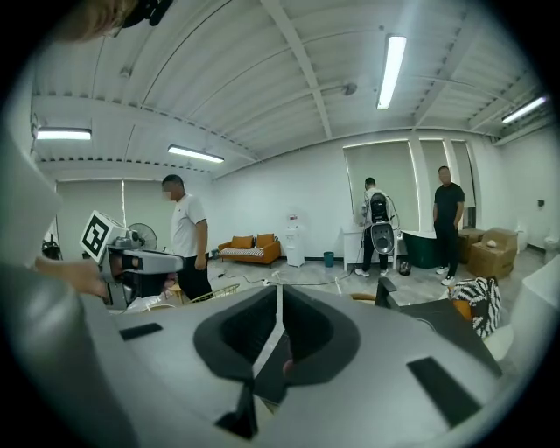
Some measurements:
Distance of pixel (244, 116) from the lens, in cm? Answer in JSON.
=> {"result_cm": 171.1}
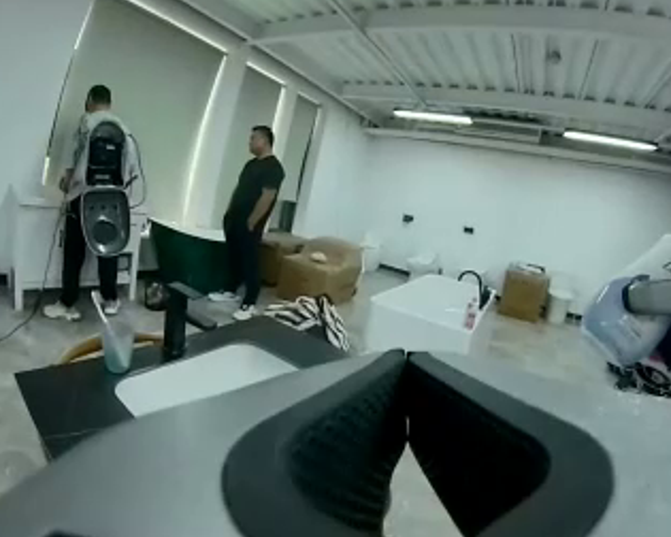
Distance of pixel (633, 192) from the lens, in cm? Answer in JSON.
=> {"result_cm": 326.3}
